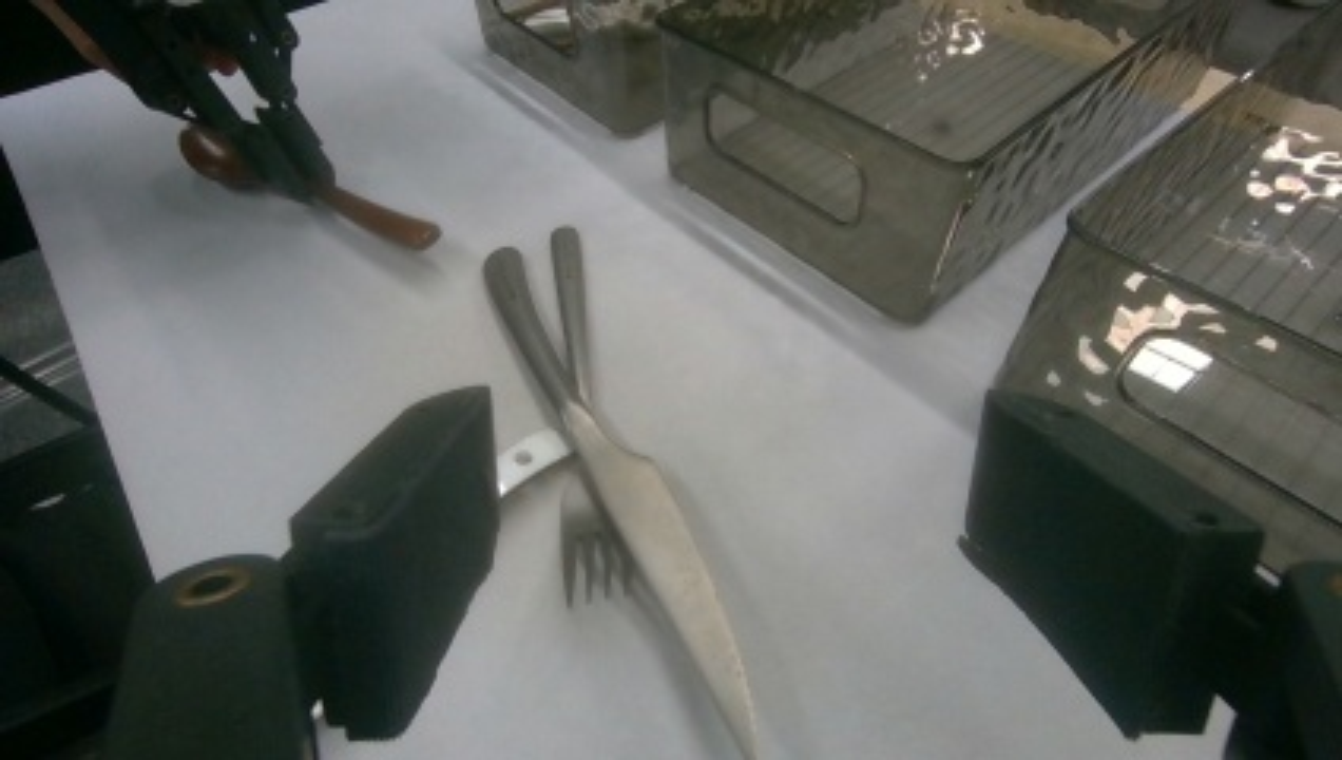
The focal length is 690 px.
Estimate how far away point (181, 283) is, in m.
0.312
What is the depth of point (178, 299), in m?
0.306
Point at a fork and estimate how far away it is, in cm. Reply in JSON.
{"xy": [593, 549], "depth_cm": 22.0}
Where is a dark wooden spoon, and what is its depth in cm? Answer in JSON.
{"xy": [210, 156], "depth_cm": 32.3}
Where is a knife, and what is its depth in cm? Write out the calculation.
Location: (628, 482)
Opposite edges: (612, 511), (664, 481)
Apparent size = √((664 − 612)² + (511 − 481)²) = 60 px
Real size ≈ 1.9 cm
Depth = focal length × real size / apparent size = 690 × 1.9 / 60 = 21.9 cm
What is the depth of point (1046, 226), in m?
0.309
